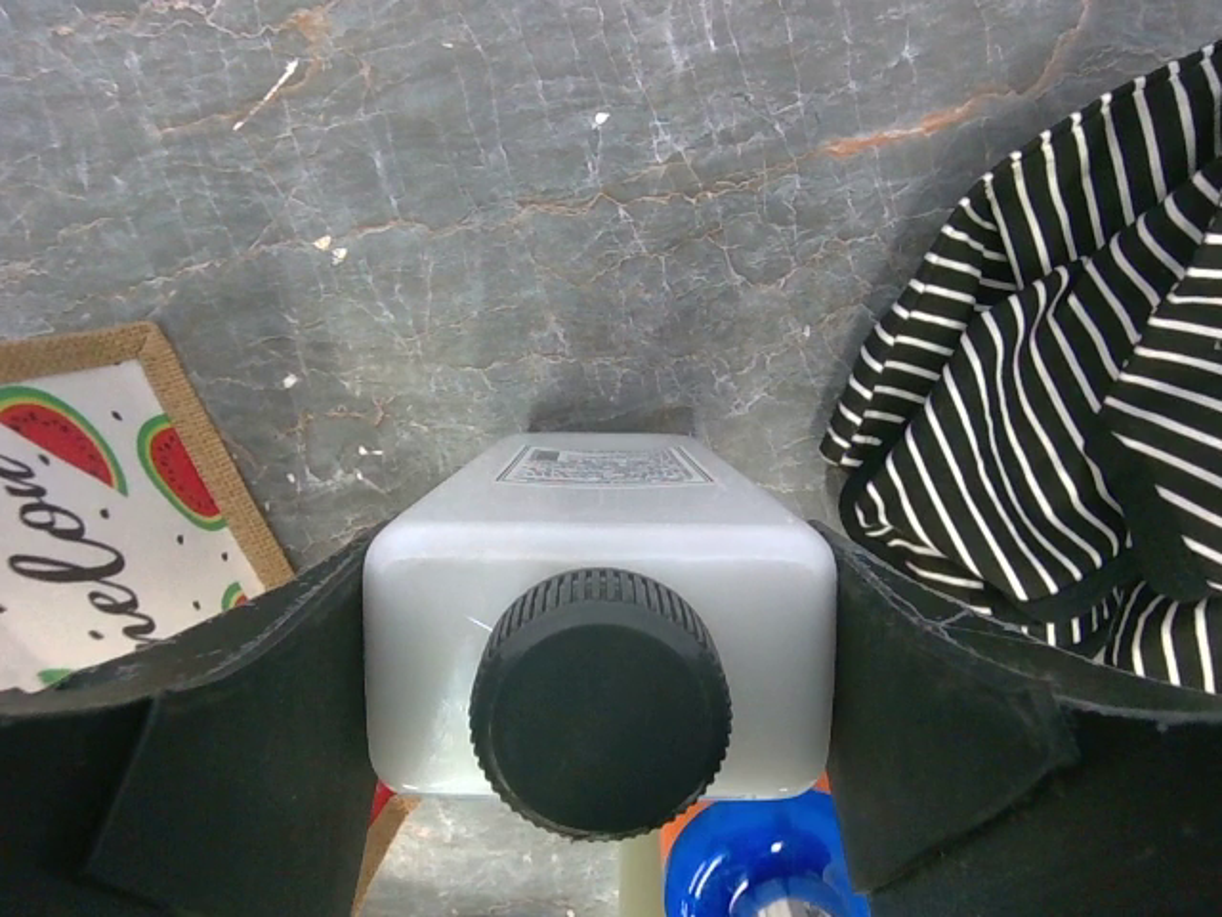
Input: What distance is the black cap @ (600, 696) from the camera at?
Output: 0.096 m
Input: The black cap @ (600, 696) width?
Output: 0.033 m
